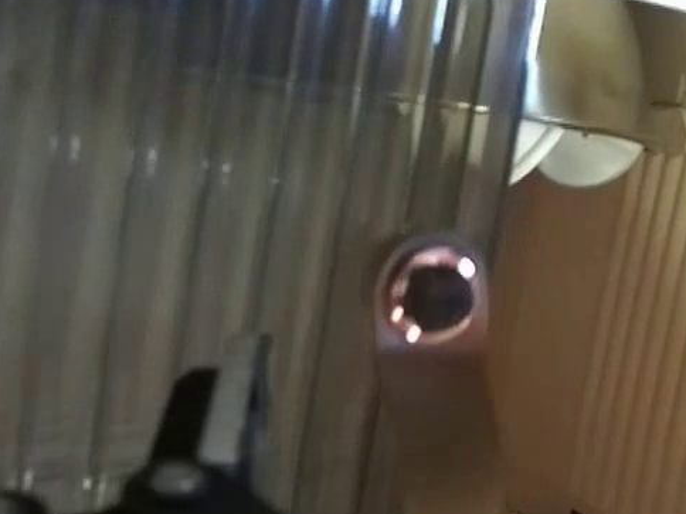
Please report the distance between the lens and pixel <126, 337>. Report lengths in mm. Reply in plain English.
Answer: Pixel <126, 337> sits about 178 mm away.
Quick one: depth of pixel <659, 241>? Report lengths in mm. Reply in plain English.
Answer: Estimated at 465 mm.
I'd like the distance from the camera to pixel <109, 259>. Report lengths in mm. Reply in plain English.
Answer: Estimated at 176 mm.
Which is farther from the spot the photo was taken from, pixel <668, 152> or pixel <357, 128>? Reply in plain English.
Answer: My answer is pixel <668, 152>.
quick q: pixel <210, 159> farther from cam than pixel <621, 482>? Yes or no?
Answer: no
